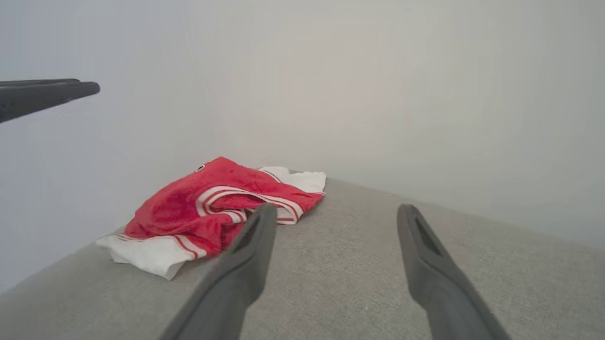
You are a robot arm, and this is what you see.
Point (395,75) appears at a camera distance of 46.3 cm.
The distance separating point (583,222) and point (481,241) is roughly 22.7 cm.
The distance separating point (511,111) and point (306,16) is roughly 34.7 cm.
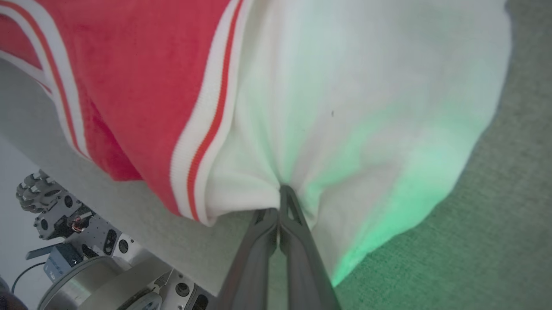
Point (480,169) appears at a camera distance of 7.6 cm.
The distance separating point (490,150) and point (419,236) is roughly 4.1 cm.
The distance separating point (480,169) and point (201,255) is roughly 13.5 cm.
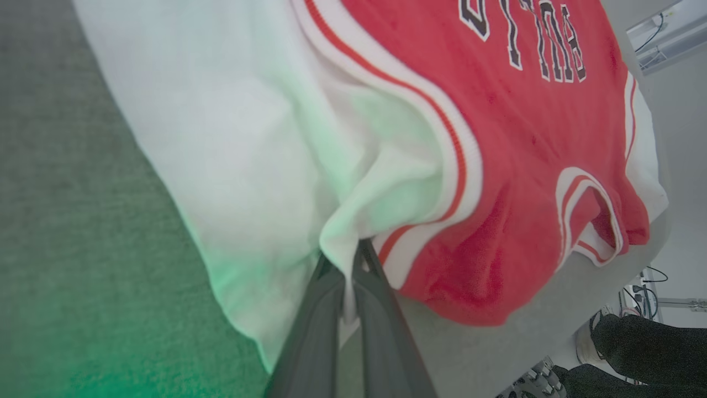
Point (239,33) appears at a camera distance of 7.9 cm.
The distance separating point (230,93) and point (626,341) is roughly 109.6 cm.
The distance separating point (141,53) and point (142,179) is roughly 3.3 cm.
